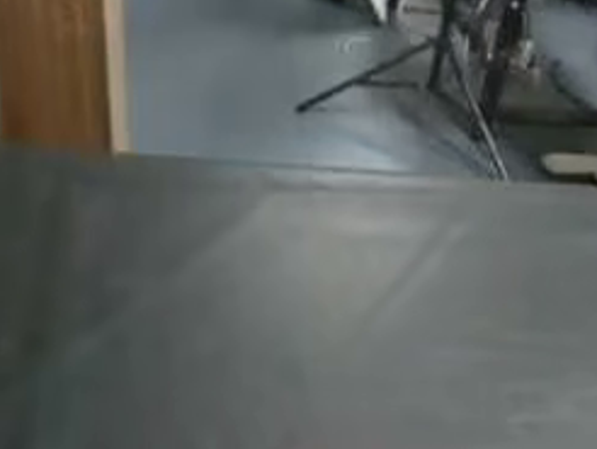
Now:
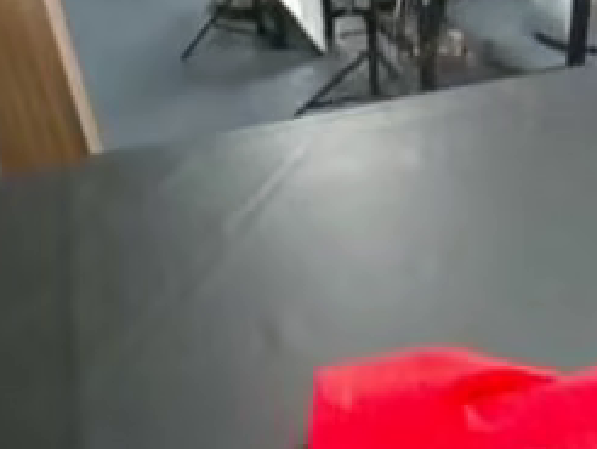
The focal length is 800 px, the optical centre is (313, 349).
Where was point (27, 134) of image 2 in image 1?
[37, 46]
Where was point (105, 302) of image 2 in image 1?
out of view
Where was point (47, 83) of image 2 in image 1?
out of view
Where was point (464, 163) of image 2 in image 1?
out of view
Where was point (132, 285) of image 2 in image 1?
out of view
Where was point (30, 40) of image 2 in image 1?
out of view
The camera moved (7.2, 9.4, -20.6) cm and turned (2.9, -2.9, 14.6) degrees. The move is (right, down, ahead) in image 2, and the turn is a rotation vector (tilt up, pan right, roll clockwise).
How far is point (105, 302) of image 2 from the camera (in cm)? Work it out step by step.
In image 1: out of view, so can't triangulate
Depth ~ 44.2 cm
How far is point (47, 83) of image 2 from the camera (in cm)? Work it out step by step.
In image 1: out of view, so can't triangulate
Depth ~ 100.9 cm
